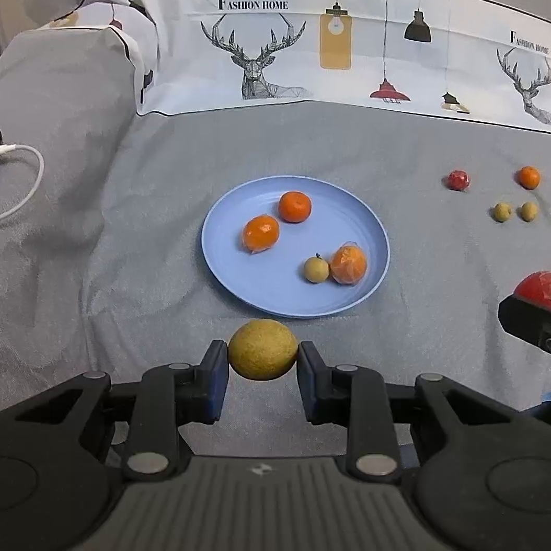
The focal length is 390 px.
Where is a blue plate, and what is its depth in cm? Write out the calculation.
Location: (224, 242)
Opposite edges: (201, 241), (389, 252)
Apparent size = √((389 - 201)² + (252 - 241)²) = 188 px
Real size ≈ 20.4 cm
Distance = focal length × real size / apparent size = 390 × 20.4 / 188 = 42.3 cm
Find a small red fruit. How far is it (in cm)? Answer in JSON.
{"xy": [457, 180], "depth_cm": 50.7}
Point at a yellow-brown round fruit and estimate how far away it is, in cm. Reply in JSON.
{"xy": [263, 349], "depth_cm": 13.9}
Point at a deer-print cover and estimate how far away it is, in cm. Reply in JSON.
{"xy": [328, 54], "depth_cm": 67.5}
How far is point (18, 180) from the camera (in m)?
0.273
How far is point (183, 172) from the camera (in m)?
0.519
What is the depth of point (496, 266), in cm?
42.6
